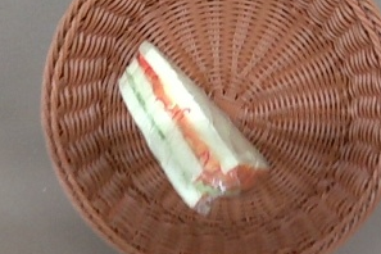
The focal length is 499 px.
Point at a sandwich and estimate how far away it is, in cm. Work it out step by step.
Pixel: (190, 126)
Endpoints: (153, 153), (210, 101)
Apparent span = sqrt((210 - 153)^2 + (153 - 101)^2) = 77 px
Real span ≈ 5.7 cm
Depth = focal length * real span / apparent span = 499 * 5.7 / 77 = 36.9 cm
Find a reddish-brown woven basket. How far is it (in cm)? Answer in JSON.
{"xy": [340, 40], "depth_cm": 41.3}
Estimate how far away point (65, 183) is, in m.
0.422
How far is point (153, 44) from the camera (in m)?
0.419
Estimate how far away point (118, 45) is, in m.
0.428
